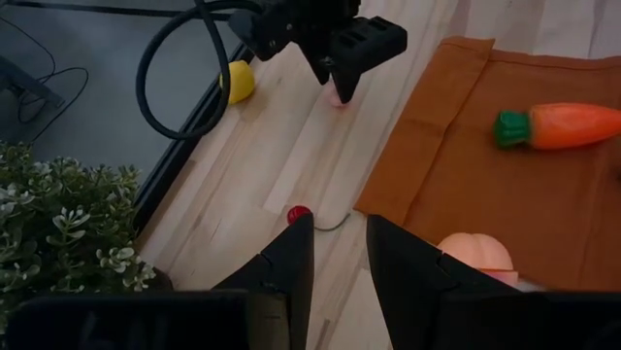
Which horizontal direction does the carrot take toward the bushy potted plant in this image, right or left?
Left.

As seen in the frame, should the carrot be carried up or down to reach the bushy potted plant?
Down.

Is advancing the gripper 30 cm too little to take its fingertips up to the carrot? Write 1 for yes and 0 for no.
0

